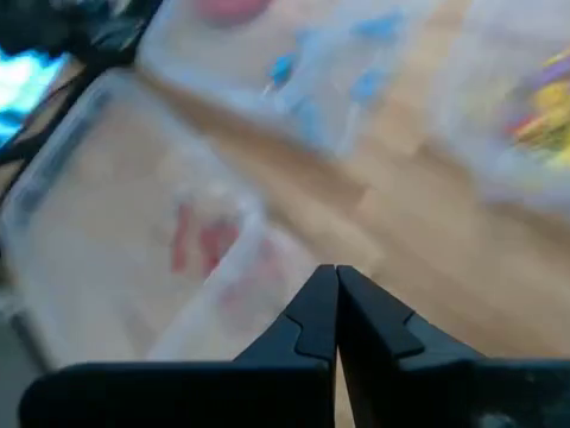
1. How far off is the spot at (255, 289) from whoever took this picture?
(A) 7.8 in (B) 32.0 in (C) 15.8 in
C
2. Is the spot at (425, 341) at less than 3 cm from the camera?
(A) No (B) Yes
A
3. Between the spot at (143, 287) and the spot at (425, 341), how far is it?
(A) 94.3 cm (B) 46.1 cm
B
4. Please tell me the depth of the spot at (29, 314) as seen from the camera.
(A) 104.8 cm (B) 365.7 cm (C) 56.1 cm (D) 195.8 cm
C
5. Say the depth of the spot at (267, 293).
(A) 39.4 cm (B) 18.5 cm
A
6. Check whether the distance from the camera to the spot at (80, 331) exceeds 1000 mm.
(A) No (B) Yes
A
